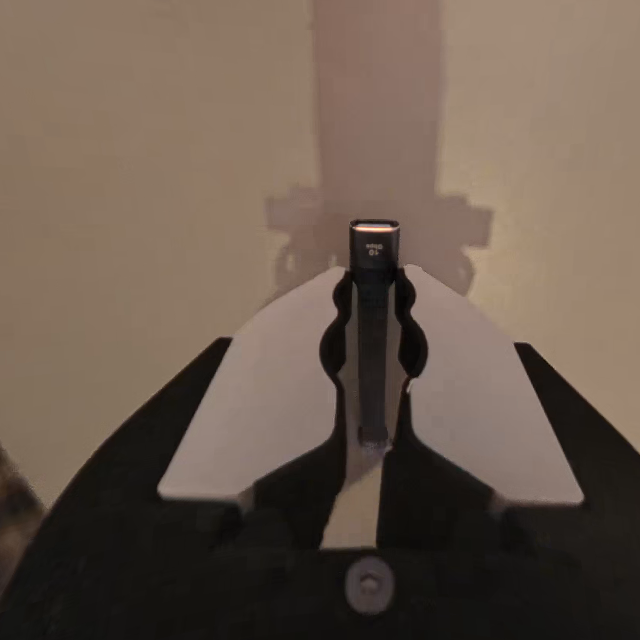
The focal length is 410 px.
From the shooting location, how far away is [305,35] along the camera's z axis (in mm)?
154

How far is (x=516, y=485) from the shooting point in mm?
62

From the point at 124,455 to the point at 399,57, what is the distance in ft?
0.511

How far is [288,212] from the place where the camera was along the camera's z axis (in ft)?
0.602

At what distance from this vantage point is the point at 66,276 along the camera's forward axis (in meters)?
0.226

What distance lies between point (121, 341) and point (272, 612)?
211mm

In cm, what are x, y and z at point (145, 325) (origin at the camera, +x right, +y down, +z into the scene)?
(-8.8, 0.2, 22.7)

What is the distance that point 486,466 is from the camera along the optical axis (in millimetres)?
65

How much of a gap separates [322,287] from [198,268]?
0.110 metres

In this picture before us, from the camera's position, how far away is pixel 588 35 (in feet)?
0.425

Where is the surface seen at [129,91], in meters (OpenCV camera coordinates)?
(-0.078, -0.096, 0.180)

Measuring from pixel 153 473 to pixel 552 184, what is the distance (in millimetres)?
164

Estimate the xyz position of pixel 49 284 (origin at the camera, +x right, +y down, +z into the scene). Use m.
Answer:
(-0.136, -0.019, 0.231)

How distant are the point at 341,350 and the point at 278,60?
0.124 m

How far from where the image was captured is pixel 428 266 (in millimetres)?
177

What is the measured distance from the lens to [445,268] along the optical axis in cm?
17.5

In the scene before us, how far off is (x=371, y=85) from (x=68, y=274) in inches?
6.91

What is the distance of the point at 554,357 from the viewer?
0.178 meters

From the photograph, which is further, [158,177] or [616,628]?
[158,177]
